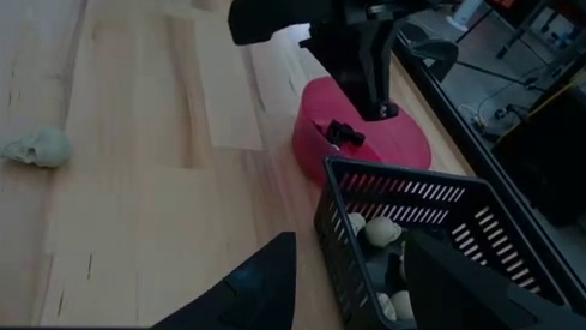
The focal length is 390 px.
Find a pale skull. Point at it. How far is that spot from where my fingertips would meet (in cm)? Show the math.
Where the fingertips would meet: at (349, 247), depth ~ 10.9 cm
Pale skull: at (40, 149), depth ~ 20.8 cm
Forward = object depth - fingertip depth = 20.8 - 10.9 = 9.9 cm
Right of the fingertips ~ -15.7 cm
Down from the fingertips ~ -3.5 cm
Straight-line distance = sqrt(forward**2 + right**2 + down**2) = sqrt(9.9**2 + (-15.7)**2 + (-3.5)**2) = 18.9 cm
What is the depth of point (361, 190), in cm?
27.2
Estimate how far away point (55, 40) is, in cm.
29.2
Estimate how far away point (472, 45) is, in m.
3.92
